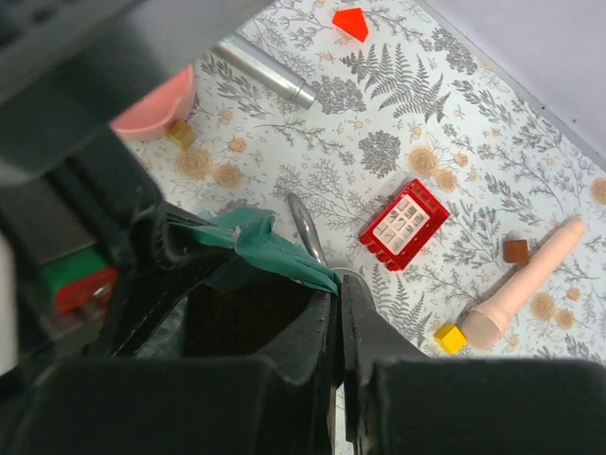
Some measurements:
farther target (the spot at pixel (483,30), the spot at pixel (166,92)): the spot at pixel (483,30)
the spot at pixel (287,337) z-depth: 9 centimetres
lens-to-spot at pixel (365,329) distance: 9 centimetres
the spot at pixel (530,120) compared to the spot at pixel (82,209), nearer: the spot at pixel (82,209)
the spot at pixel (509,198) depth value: 55 centimetres
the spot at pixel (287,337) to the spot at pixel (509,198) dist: 55 centimetres
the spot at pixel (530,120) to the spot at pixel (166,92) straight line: 49 centimetres
